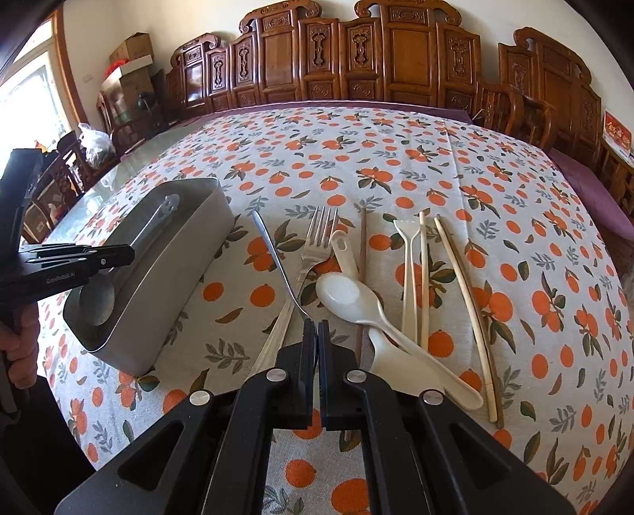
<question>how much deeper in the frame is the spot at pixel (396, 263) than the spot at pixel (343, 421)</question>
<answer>13.4 centimeters</answer>
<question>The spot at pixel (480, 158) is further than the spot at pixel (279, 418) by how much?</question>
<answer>24.9 centimeters</answer>
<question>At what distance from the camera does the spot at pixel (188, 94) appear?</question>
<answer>128.6 centimeters</answer>
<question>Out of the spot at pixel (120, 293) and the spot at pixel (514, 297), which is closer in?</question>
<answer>the spot at pixel (514, 297)</answer>
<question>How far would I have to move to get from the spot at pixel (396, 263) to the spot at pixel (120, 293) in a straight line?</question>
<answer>29.8 centimeters</answer>
